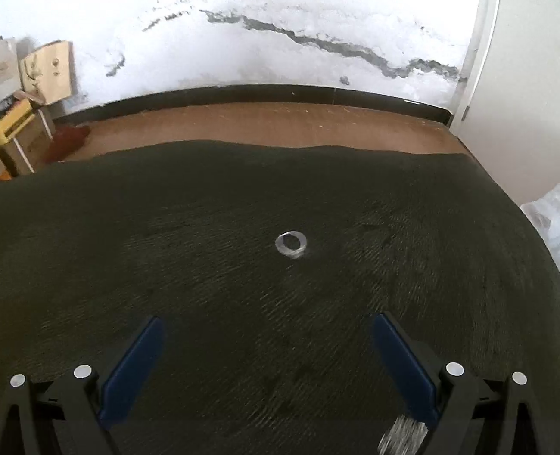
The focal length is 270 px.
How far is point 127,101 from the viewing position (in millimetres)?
1179

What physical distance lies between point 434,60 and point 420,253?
1.575 metres

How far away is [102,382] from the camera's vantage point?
0.055m

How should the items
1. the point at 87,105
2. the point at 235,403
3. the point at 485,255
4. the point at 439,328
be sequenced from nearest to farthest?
the point at 235,403 → the point at 439,328 → the point at 485,255 → the point at 87,105

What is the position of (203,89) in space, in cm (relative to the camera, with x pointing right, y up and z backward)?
(-39.4, 73.6, -122.0)

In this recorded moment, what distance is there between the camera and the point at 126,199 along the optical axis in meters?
0.208

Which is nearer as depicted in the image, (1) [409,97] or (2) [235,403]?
(2) [235,403]

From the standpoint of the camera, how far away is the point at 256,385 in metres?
0.126

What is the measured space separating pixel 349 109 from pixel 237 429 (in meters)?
1.507

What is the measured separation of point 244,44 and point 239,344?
135.0cm

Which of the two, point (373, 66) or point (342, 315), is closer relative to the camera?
point (342, 315)

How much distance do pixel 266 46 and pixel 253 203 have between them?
1.243 metres

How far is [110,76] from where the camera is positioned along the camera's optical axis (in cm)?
104.3

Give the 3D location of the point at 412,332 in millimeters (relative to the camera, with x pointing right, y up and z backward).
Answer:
(88, -67, -149)

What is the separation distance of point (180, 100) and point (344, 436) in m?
1.507

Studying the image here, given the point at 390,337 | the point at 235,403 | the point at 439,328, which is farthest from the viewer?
the point at 439,328

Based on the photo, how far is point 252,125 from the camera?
3.801 ft

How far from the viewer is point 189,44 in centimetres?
102.2

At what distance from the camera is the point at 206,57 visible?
3.595 ft

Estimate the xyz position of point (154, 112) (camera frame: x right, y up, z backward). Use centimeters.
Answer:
(-68.8, 65.2, -125.0)

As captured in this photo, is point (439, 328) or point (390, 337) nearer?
point (390, 337)

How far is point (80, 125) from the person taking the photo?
119.3 cm

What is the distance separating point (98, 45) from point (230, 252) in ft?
4.928
